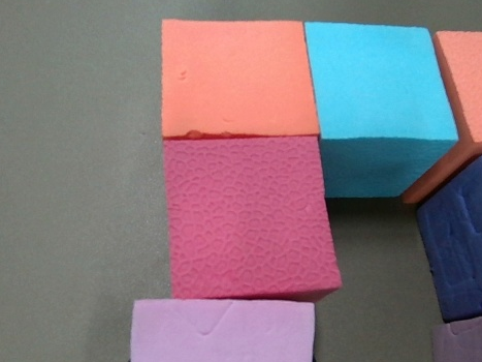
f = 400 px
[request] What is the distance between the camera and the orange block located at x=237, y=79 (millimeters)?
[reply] That's 161 mm.
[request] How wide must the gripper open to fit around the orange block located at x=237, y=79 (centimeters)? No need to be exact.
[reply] Approximately 6 cm.
